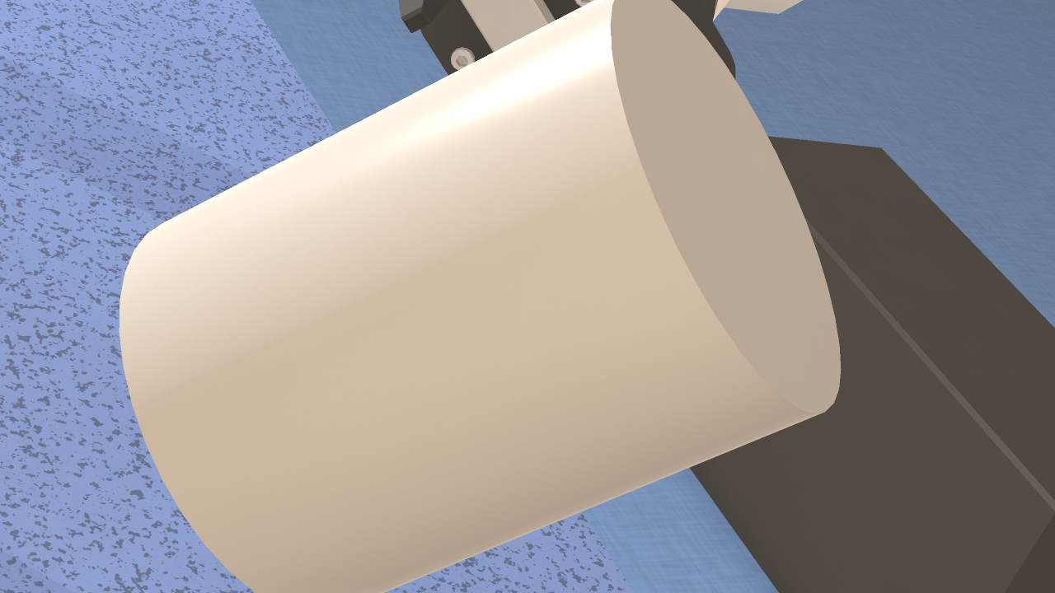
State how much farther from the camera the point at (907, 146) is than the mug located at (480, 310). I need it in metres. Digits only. 2.56
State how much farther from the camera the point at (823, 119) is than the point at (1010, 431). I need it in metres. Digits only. 1.16
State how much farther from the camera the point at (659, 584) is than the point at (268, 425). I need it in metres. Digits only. 1.50
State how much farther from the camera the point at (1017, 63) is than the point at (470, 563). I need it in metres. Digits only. 2.86
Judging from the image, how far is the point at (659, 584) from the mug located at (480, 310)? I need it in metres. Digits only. 1.54
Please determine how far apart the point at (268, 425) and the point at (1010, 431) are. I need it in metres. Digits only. 1.42
